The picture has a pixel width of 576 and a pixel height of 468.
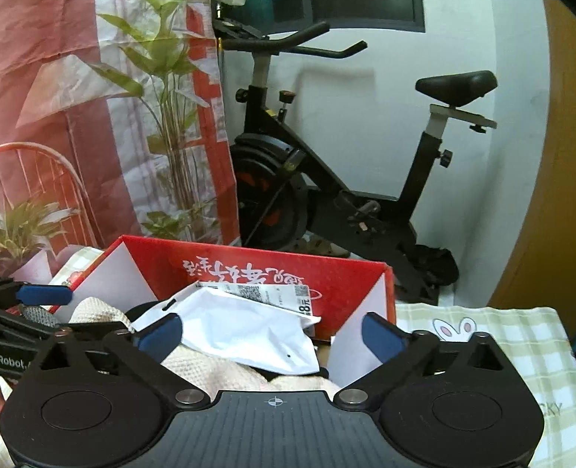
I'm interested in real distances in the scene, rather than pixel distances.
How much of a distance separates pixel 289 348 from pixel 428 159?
0.714 meters

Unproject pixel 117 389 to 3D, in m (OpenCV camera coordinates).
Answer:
(-0.040, 0.036, 0.049)

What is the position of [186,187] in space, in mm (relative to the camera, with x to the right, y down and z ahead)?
(-298, -141, 781)

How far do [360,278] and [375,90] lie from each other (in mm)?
941

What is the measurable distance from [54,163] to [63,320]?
40.7 centimetres

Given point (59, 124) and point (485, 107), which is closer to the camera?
point (59, 124)

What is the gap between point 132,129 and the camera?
0.572 metres

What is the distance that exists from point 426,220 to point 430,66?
63.5 cm

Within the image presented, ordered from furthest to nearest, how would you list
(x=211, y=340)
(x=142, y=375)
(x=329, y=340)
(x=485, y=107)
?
(x=485, y=107)
(x=329, y=340)
(x=211, y=340)
(x=142, y=375)

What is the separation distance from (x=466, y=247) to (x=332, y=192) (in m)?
0.639

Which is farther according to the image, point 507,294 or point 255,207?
point 255,207

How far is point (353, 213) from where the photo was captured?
71.9 centimetres

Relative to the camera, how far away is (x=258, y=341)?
21.5cm

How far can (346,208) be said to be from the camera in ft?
2.358

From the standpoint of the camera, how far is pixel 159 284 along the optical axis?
323 millimetres

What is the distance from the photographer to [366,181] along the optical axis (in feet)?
3.696

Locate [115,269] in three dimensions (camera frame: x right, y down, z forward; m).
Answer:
(-0.204, 0.040, 0.284)

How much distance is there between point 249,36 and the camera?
0.809 meters

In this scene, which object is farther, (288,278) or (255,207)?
(255,207)

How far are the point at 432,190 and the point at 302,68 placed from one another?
2.384 ft

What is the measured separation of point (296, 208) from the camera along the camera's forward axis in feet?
3.363

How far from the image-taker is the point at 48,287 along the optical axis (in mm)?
179

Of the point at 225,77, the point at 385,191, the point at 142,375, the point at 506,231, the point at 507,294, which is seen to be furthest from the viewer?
the point at 385,191
